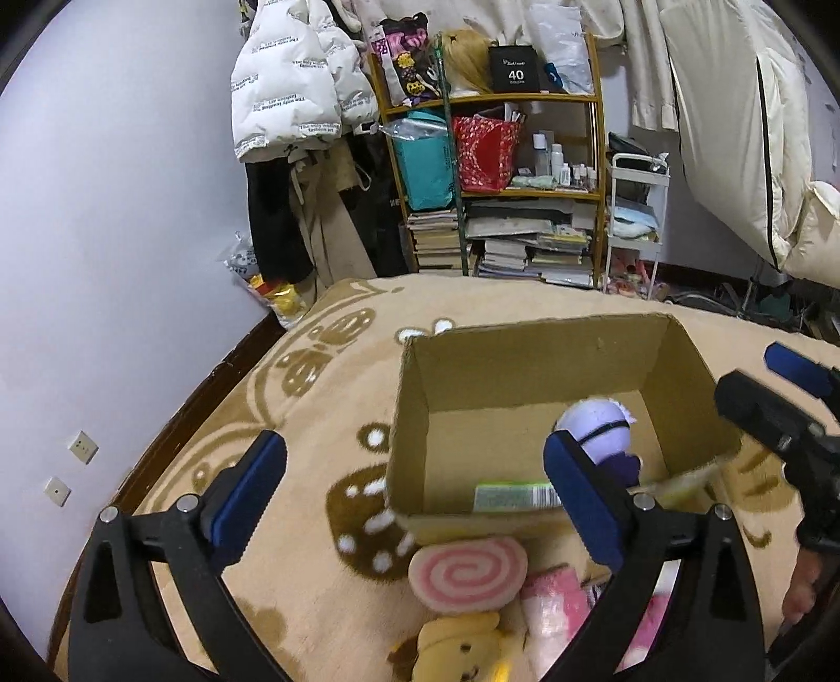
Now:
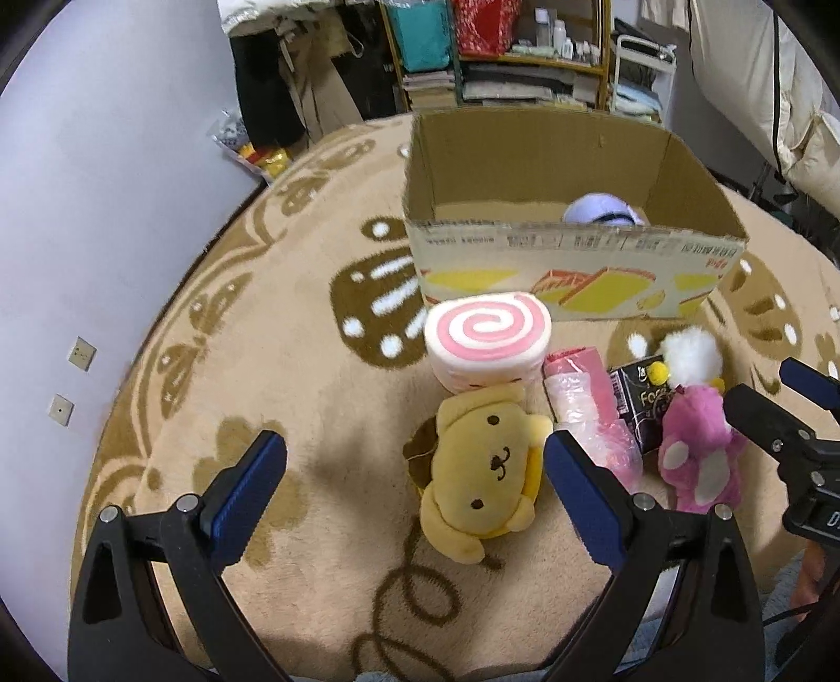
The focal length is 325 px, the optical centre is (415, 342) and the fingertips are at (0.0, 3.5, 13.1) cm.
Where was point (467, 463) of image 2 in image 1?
[440, 677]
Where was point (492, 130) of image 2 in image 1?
[487, 345]
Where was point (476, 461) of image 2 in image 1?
[448, 677]
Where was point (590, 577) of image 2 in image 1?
out of view
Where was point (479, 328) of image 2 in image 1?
[457, 576]
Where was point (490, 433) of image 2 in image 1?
[461, 658]
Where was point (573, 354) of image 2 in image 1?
[550, 576]
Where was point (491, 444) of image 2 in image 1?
[461, 667]
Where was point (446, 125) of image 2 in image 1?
[439, 345]
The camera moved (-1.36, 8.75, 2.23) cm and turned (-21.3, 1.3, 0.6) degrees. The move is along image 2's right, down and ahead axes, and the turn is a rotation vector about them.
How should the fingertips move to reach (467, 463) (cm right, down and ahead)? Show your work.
Match in image 1: (440, 677)
Lens distortion: too large to triangulate
Estimated depth ≈ 16.1 cm
Right of the camera ≈ 2.8 cm
Down from the camera ≈ 6.4 cm
From the fingertips = (right, down, depth) - fingertips = (2.8, 6.4, 16.1) - (0.0, 3.5, 13.1) = (2.8, 2.9, 3.0) cm
Would the fingertips close on that exact spot? no
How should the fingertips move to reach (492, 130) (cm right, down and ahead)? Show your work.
Match in image 1: (487, 345)
Lens distortion: too large to triangulate
Estimated depth ≈ 22.3 cm
Right of the camera ≈ 6.5 cm
Down from the camera ≈ -17.7 cm
From the fingertips = (right, down, depth) - fingertips = (6.5, -17.7, 22.3) - (0.0, 3.5, 13.1) = (6.5, -21.2, 9.2) cm
Would the fingertips close on that exact spot? no
